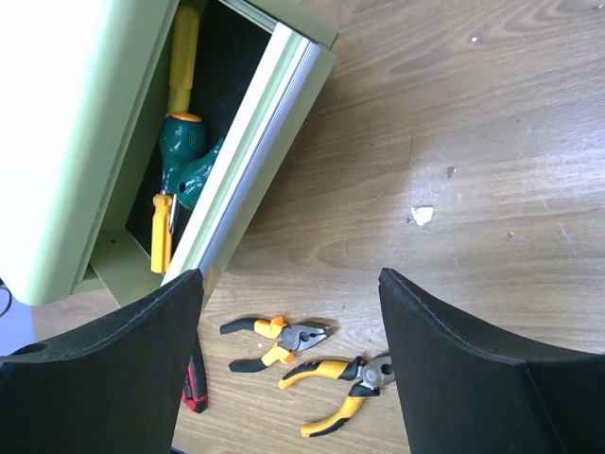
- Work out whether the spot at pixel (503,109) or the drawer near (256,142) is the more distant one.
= spot at pixel (503,109)
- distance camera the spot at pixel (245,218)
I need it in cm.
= 25.3
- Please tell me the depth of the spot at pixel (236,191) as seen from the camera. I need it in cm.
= 21.4
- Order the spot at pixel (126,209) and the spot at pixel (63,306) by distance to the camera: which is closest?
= spot at pixel (126,209)
